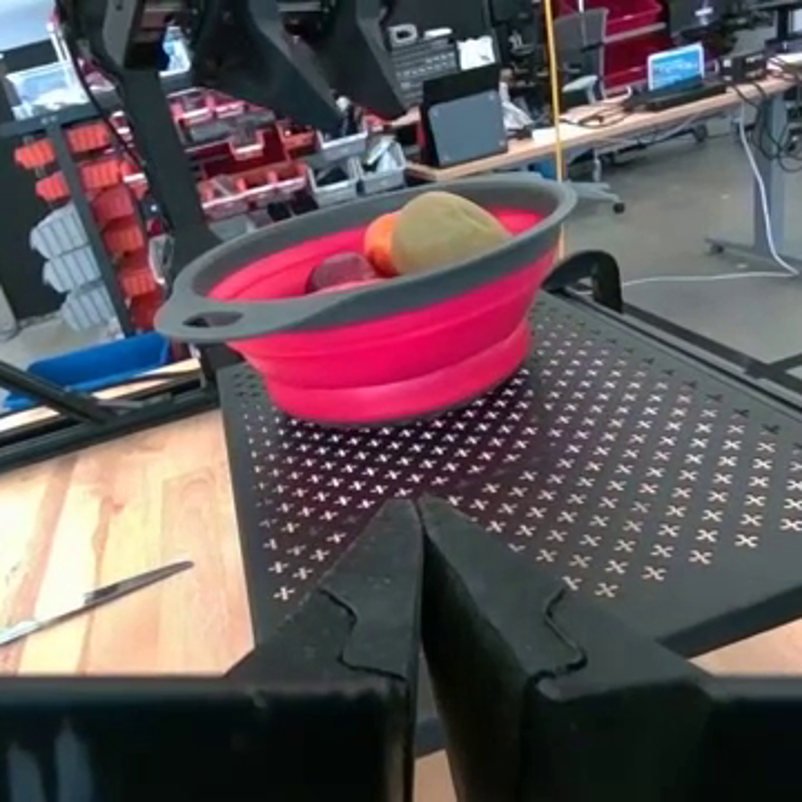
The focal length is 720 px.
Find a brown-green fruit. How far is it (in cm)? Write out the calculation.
Position in the image: (451, 230)
Opposite edges: (393, 246), (485, 211)
Apparent size = √((485 − 393)² + (246 − 211)²) = 98 px
True size ≈ 4.4 cm
Distance = focal length × true size ÷ apparent size = 720 × 4.4 ÷ 98 = 32.3 cm
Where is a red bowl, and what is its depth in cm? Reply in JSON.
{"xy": [379, 353], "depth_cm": 29.8}
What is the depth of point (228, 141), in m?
2.288
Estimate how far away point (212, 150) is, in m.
2.304
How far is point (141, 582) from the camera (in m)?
0.516
